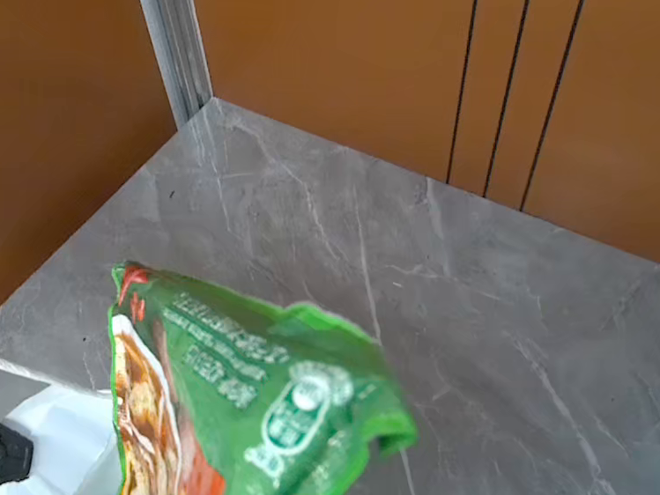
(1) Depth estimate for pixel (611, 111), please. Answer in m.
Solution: It's about 0.537 m away.
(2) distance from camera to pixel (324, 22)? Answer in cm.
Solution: 62.9 cm or so.
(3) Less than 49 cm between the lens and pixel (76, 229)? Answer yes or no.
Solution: no
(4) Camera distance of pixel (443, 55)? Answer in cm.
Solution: It's roughly 58.2 cm from the lens.
